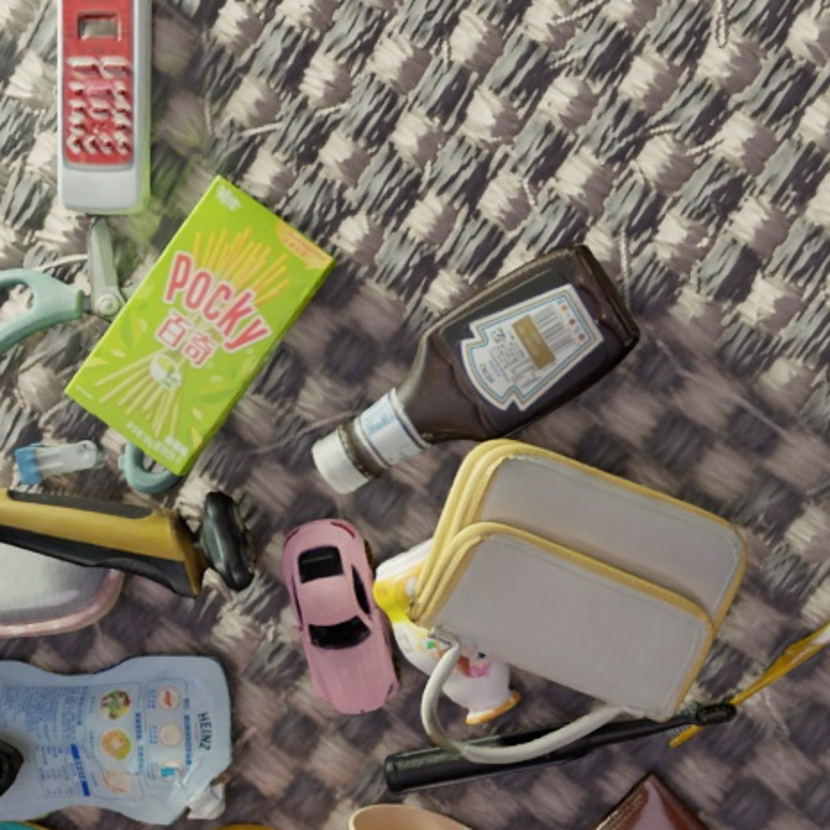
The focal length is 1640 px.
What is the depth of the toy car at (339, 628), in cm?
99.0
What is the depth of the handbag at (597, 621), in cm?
90.8
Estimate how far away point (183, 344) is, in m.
0.947
